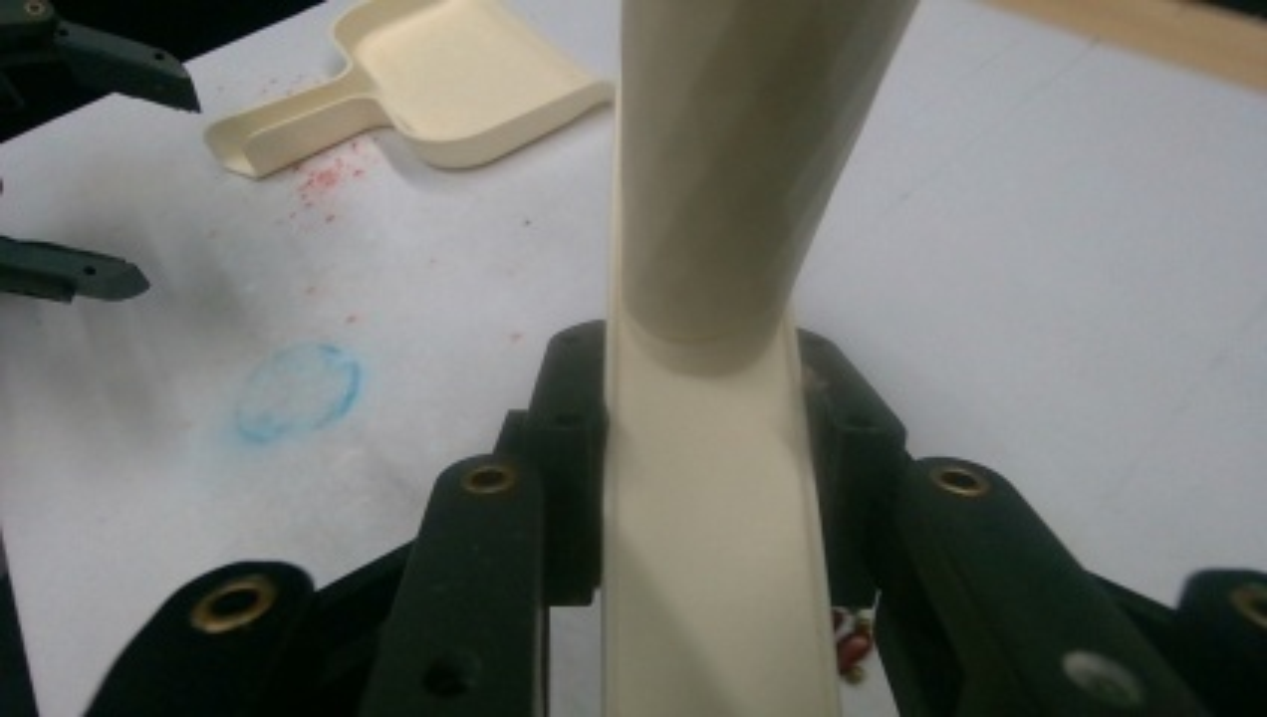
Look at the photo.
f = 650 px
Question: How much distance separates the camera from the handle seen at (x=279, y=132)? (Unit: m)
Answer: The handle seen at (x=279, y=132) sits about 0.320 metres away.

Question: How wide must the gripper open to fit around the handle seen at (x=279, y=132)? (Unit: m)
Answer: Close to 0.030 metres.

Question: How long is the handle seen at (x=279, y=132)? (Unit: m)
Answer: 0.084 metres or so.

